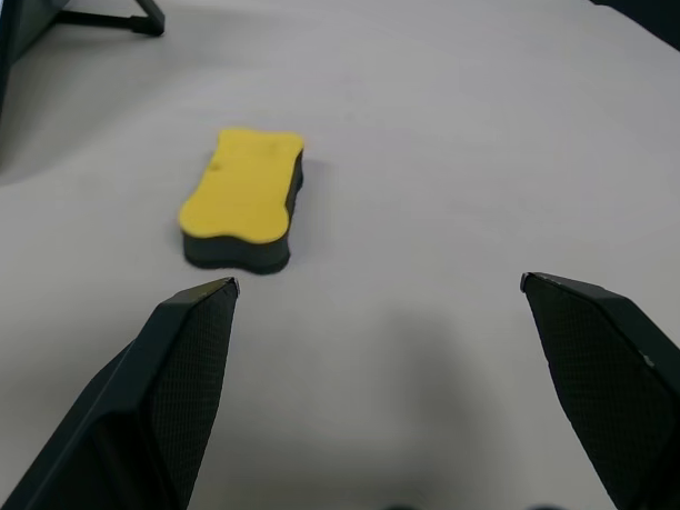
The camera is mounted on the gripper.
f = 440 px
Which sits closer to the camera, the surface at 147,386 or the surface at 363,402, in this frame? the surface at 147,386
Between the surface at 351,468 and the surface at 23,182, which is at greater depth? the surface at 23,182
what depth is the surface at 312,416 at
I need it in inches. 4.8 inches
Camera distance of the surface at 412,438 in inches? 4.8 inches
